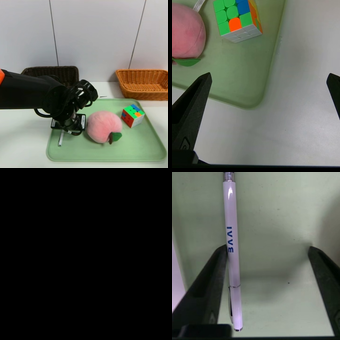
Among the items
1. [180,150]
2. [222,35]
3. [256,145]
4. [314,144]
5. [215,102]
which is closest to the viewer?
[180,150]

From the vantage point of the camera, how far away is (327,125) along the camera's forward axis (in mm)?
247

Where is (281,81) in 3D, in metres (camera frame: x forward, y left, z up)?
(0.266, -0.044, 0.004)

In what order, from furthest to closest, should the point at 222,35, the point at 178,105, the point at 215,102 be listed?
the point at 215,102
the point at 222,35
the point at 178,105

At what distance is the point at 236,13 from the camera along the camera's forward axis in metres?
0.221

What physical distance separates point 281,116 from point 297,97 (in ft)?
0.138

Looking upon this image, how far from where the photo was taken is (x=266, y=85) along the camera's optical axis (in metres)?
0.272

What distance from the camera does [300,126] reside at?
0.259 m

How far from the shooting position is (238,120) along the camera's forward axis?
292 millimetres

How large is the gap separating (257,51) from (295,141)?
0.172m

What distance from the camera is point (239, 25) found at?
0.221 meters

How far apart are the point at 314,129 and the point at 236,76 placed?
0.166 metres

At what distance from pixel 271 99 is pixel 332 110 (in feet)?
0.334

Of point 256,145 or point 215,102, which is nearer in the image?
point 256,145

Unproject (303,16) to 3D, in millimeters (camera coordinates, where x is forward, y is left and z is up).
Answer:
(251, -80, 112)

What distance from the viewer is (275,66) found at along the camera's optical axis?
0.268m

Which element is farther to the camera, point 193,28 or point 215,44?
point 215,44

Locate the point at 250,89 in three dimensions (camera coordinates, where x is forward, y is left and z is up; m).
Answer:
(0.281, 0.011, -0.010)

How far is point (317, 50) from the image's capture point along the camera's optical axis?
0.811 ft

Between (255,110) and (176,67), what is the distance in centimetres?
19.6

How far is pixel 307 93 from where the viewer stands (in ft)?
0.834

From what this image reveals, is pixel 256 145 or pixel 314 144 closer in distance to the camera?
pixel 314 144

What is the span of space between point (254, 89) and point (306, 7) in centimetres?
16.3
